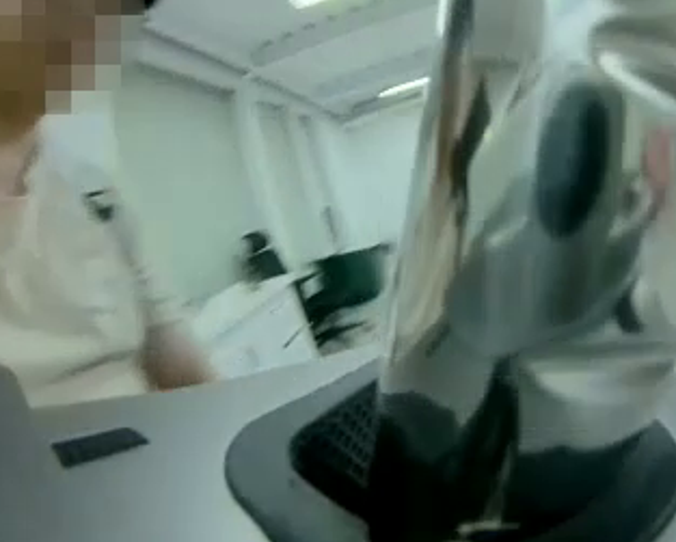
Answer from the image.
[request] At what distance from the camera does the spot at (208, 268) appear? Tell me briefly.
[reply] Its depth is about 267 cm.
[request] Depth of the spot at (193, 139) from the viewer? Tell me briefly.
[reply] Roughly 267 cm.
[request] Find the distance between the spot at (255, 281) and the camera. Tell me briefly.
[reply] 303 cm from the camera.
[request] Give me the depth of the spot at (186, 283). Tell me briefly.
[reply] Roughly 245 cm.
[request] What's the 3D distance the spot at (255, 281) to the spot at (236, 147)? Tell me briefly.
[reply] About 132 cm apart.
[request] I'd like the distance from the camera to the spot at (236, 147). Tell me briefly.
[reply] The depth is 320 cm.
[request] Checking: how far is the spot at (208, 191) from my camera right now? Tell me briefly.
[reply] About 279 cm.
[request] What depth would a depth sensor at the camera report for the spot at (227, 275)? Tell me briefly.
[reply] The camera is 286 cm from the spot at (227, 275).
